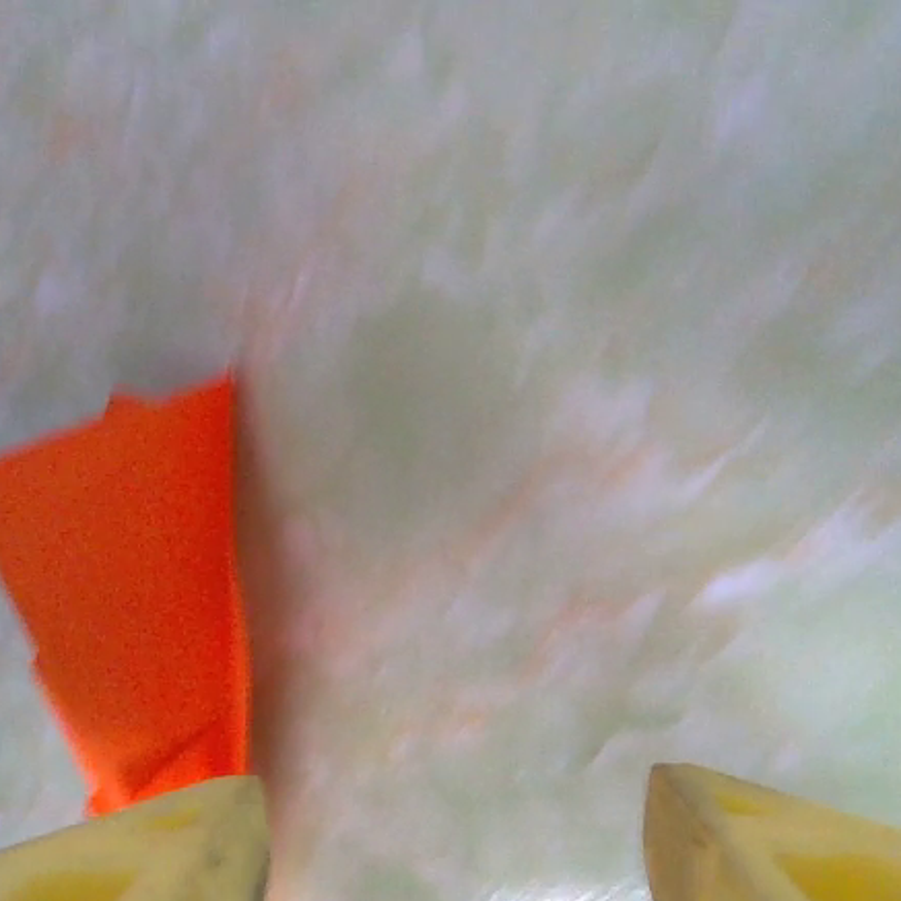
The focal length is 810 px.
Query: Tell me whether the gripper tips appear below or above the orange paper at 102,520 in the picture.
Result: below
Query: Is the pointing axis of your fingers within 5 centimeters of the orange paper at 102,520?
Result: nope
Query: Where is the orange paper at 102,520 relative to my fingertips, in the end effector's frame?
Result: left: 9.7 centimeters, down: 2.8 centimeters and forward: 13.2 centimeters
